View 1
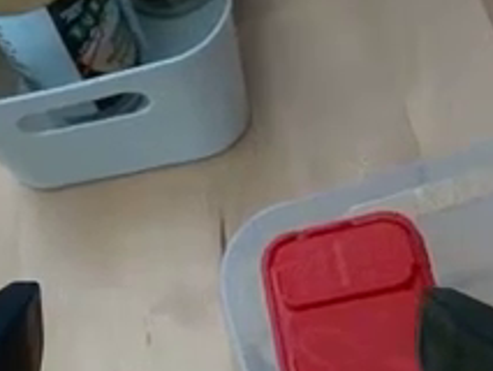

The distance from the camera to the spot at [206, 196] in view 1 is 35 cm.
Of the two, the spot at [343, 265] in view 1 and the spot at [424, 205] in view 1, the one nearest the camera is the spot at [343, 265] in view 1.
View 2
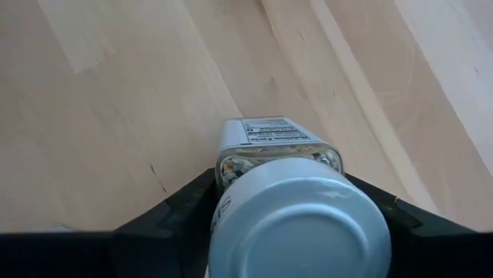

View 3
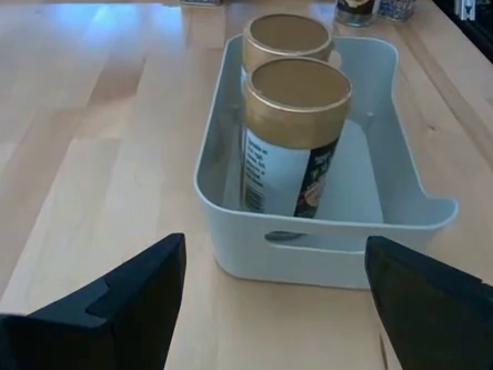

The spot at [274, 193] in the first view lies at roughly 34 cm from the camera.
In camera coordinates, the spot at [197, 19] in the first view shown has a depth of 40 cm.
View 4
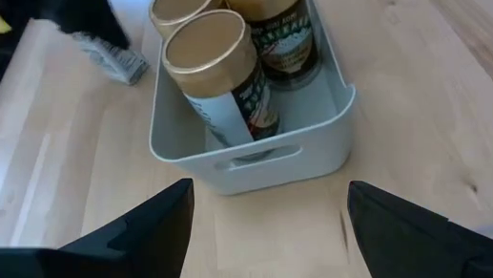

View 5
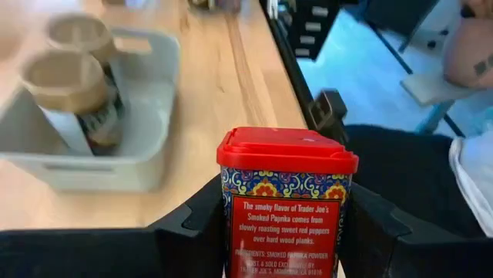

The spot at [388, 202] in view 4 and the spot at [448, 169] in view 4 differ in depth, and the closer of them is the spot at [388, 202] in view 4.
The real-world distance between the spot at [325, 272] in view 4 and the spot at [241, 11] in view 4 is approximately 19 cm.
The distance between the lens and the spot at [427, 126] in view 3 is 36 cm.
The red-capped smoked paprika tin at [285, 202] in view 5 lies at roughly 7 cm from the camera.
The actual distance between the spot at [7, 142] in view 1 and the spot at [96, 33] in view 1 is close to 6 cm.
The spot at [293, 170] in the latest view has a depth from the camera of 7 cm.
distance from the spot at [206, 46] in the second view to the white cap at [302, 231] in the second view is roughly 16 cm
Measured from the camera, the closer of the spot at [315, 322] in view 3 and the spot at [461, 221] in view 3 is the spot at [315, 322] in view 3.
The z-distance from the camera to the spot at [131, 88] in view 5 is 35 cm.
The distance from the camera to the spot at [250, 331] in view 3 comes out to 22 cm.
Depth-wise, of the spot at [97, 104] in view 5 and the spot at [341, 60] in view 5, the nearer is the spot at [97, 104] in view 5.
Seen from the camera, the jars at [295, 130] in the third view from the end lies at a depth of 19 cm.
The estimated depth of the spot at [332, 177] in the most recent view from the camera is 7 cm.
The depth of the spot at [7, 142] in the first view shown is 32 cm.
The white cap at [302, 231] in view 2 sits 6 cm from the camera.
